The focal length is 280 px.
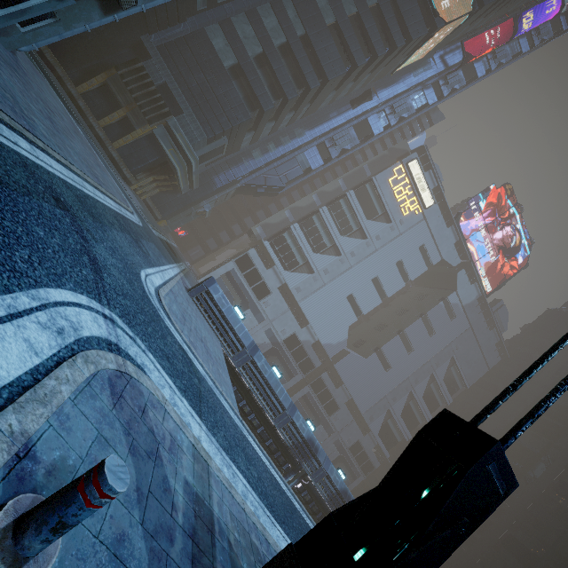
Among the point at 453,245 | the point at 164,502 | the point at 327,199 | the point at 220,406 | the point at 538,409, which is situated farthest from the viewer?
the point at 453,245

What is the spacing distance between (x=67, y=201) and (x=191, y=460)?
19.9 feet

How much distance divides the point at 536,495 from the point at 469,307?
32.9m

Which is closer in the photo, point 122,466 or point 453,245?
point 122,466

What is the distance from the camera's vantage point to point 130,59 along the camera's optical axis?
2470 centimetres

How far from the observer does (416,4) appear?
31969 millimetres

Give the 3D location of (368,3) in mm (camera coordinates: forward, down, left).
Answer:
(30516, -30086, -9107)

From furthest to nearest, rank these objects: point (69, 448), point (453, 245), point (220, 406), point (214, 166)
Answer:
point (453, 245)
point (214, 166)
point (220, 406)
point (69, 448)

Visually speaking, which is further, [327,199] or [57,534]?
[327,199]

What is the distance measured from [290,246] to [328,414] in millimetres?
31674

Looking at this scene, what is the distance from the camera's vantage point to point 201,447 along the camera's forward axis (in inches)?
196

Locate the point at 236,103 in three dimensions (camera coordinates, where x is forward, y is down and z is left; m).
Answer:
(27.25, -17.33, 4.56)

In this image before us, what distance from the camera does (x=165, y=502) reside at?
3148 mm

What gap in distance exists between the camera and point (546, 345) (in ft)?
220

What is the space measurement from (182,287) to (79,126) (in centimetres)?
1216

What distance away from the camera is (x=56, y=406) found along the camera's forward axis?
97.9 inches

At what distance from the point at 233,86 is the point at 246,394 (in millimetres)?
27743

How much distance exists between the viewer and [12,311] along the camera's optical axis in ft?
8.89

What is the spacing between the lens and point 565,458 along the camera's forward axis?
162ft

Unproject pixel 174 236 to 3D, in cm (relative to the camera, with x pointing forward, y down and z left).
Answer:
(5559, -929, 2146)

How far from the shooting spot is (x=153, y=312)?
753 centimetres

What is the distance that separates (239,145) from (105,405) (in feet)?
118

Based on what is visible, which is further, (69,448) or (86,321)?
(86,321)
